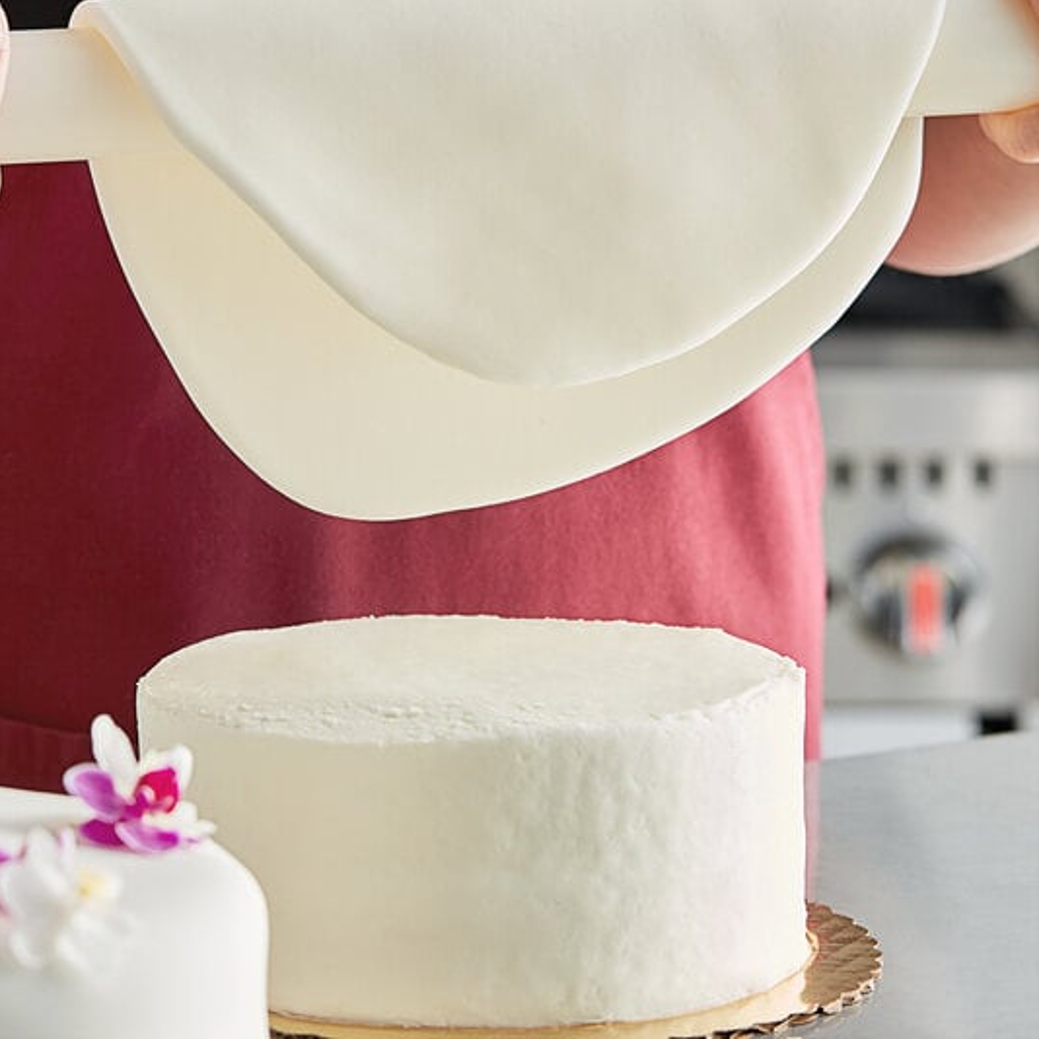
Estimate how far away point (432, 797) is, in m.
1.314
